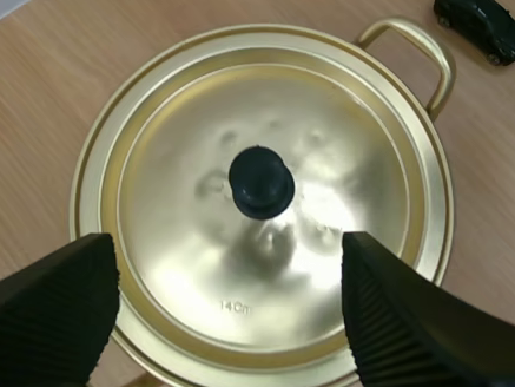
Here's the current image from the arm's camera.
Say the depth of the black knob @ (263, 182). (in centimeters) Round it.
The camera is 18 centimeters from the black knob @ (263, 182).
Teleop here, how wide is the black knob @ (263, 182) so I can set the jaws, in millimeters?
25 millimeters or so.
